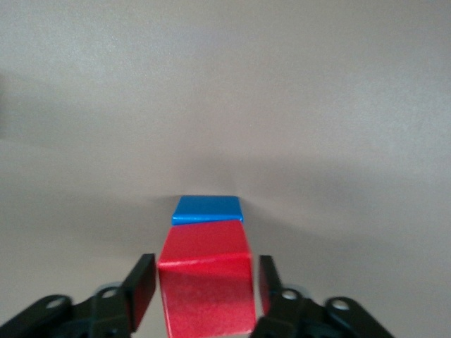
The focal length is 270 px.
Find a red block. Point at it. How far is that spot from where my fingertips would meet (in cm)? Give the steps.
Where the fingertips would meet: pixel (209, 269), depth: about 16.4 cm
Red block: pixel (204, 264), depth: about 14.3 cm
Forward = object depth - fingertip depth = 14.3 - 16.4 = -2.1 cm
Right of the fingertips: about -0.1 cm
Down from the fingertips: about -1.0 cm
Distance = sqrt(forward^2 + right^2 + down^2) = sqrt((-2.1)^2 + (-0.1)^2 + (-1.0)^2) = 2.3 cm
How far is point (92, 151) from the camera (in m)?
0.223
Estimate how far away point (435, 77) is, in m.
0.219
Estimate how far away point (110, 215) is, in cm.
23.4
